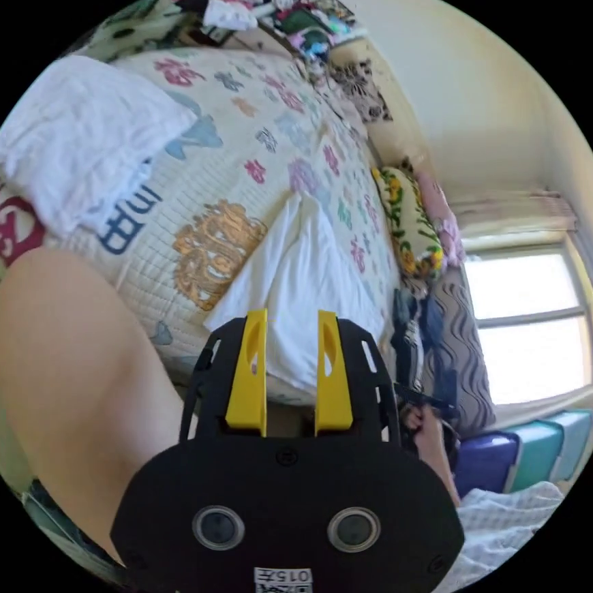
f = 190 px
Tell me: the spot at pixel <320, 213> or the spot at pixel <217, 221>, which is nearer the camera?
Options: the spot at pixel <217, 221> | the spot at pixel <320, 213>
the spot at pixel <217, 221>
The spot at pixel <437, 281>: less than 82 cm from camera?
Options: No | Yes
No
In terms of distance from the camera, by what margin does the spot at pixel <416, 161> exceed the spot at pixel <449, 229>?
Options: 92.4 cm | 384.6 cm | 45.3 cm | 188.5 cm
45.3 cm
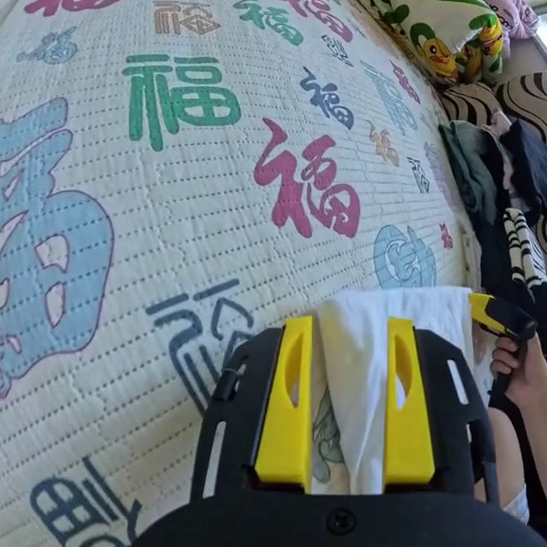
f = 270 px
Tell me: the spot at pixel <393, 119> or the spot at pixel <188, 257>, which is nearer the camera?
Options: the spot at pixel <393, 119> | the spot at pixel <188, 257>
the spot at pixel <188, 257>
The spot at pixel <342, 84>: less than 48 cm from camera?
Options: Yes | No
Yes
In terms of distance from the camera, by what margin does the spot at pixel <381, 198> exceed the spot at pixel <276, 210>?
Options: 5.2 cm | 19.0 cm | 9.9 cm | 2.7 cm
9.9 cm
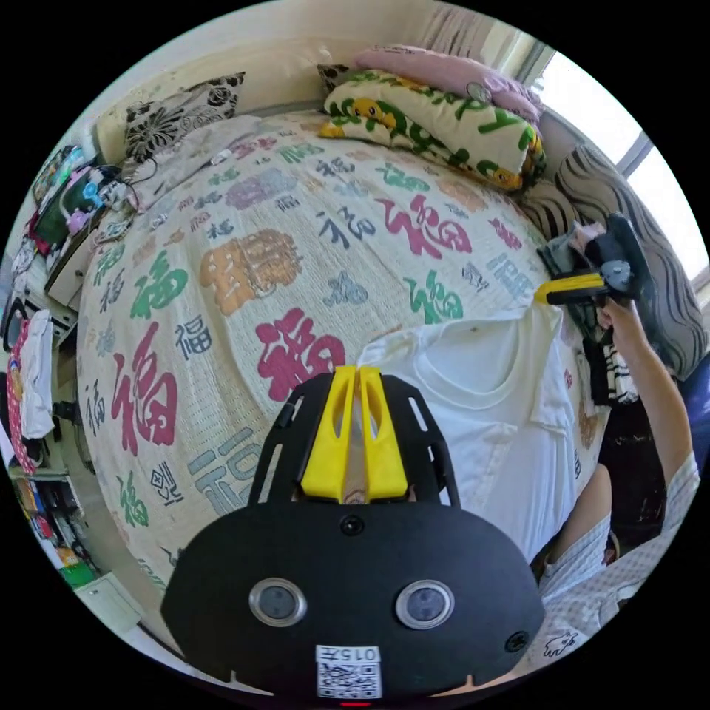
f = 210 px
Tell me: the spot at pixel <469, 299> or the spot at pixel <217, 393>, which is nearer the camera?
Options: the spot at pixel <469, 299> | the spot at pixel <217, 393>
the spot at pixel <217, 393>
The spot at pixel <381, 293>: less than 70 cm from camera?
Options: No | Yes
Yes
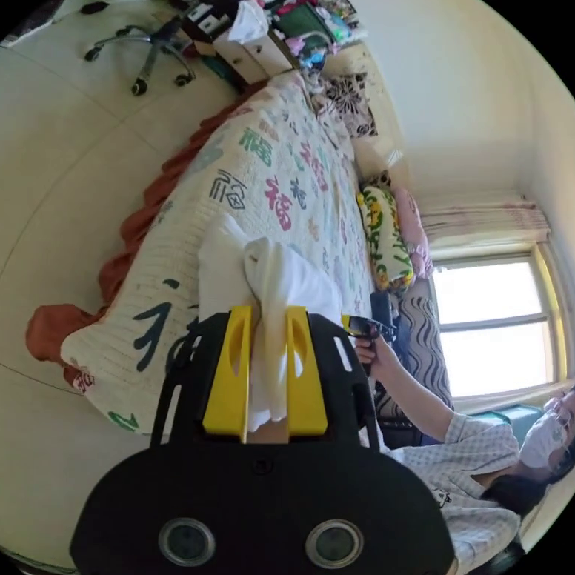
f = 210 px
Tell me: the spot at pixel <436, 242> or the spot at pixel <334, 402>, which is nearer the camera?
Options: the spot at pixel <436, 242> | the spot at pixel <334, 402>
the spot at pixel <334, 402>
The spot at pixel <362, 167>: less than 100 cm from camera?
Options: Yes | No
No
